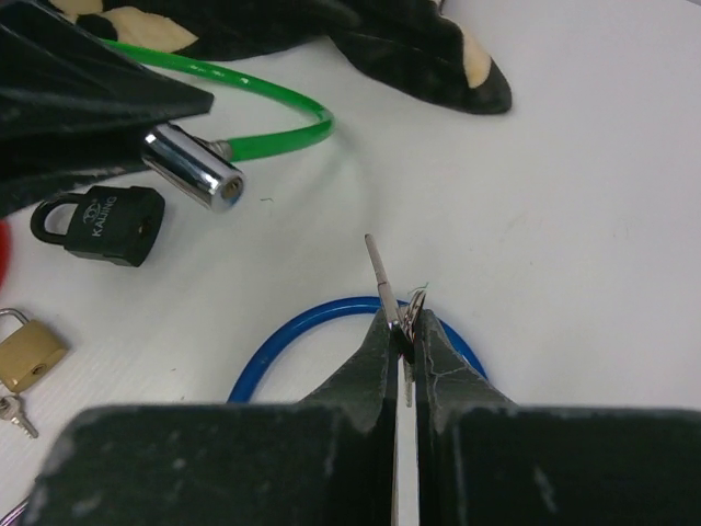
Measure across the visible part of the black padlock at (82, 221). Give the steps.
Real size ~ 9.2 cm
Opposite edges: (32, 216), (160, 229)
Size in pixels = sqrt((160 - 32)**2 + (229 - 216)**2) = 129 px
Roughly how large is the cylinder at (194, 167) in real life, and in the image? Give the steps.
Real size ~ 4.6 cm
Opposite edges: (147, 133), (238, 200)
Size in pixels = sqrt((238 - 147)**2 + (200 - 133)**2) = 113 px
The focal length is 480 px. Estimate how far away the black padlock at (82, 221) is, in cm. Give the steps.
Depth = focal length * real size / size in pixels = 480 * 9.2 / 129 = 34.2 cm
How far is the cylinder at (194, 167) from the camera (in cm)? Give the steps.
Depth = focal length * real size / size in pixels = 480 * 4.6 / 113 = 19.5 cm
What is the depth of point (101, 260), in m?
0.335
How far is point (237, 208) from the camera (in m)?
0.359
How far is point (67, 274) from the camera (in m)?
0.336
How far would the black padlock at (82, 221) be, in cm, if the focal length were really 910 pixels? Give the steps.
Depth = focal length * real size / size in pixels = 910 * 9.2 / 129 = 64.9 cm
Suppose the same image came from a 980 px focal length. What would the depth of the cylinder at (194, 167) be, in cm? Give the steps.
Depth = focal length * real size / size in pixels = 980 * 4.6 / 113 = 39.9 cm
